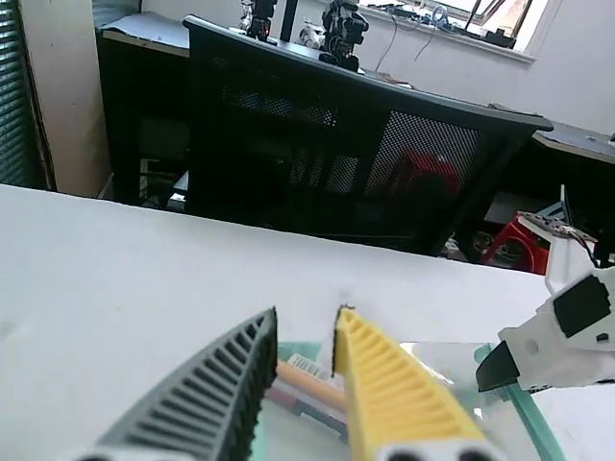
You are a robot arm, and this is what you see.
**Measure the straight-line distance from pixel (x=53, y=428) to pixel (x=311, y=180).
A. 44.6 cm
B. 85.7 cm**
A. 44.6 cm

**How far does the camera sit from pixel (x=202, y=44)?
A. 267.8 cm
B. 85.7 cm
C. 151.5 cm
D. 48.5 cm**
D. 48.5 cm

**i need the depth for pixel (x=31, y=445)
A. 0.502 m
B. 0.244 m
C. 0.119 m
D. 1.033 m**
B. 0.244 m

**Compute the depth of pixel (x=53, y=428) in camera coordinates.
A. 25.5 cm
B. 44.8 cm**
A. 25.5 cm

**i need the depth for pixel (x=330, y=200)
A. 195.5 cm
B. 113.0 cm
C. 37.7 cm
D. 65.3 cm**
D. 65.3 cm

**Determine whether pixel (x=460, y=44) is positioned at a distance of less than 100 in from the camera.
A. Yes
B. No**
A. Yes

